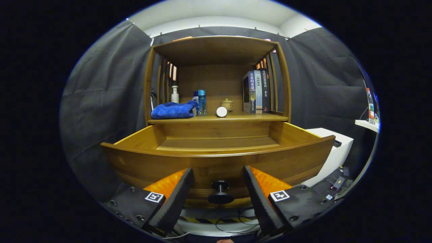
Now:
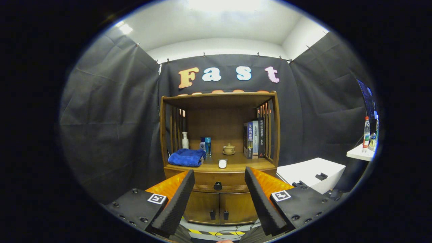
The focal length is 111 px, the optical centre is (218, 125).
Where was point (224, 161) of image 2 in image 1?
[223, 109]
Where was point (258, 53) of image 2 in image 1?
[255, 27]
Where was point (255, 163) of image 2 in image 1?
[260, 116]
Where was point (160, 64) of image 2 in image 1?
[152, 38]
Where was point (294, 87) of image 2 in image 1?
[292, 59]
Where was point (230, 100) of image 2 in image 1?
[228, 48]
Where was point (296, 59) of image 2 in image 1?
[294, 37]
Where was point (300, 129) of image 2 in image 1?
[299, 100]
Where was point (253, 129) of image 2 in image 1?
[256, 79]
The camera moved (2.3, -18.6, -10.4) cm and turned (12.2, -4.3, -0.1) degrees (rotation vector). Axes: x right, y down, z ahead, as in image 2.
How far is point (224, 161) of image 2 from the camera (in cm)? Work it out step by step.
Match in image 1: (223, 109)
Lens distortion: too large to triangulate
Estimated depth ≈ 51.5 cm
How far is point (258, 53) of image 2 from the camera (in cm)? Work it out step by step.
Match in image 1: (255, 27)
Lens distortion: too large to triangulate
Estimated depth ≈ 133.2 cm
